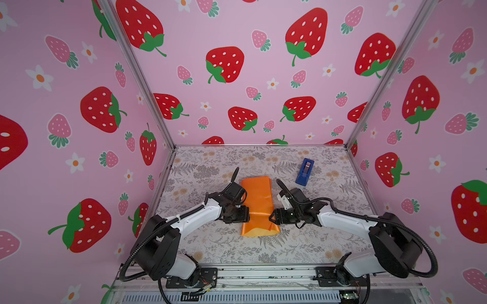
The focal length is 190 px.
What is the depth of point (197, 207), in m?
0.557
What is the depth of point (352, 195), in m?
1.006
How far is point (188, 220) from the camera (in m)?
0.498
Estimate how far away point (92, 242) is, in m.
0.646
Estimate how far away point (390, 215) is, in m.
0.479
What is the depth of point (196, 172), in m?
1.111
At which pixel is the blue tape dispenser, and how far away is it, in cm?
(302, 178), 99.7 cm
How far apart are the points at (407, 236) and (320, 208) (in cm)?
23.2
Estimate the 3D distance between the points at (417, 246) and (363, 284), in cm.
39.3
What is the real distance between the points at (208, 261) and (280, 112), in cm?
85.9
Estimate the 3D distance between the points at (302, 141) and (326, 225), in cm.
74.8
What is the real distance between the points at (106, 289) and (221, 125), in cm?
92.9
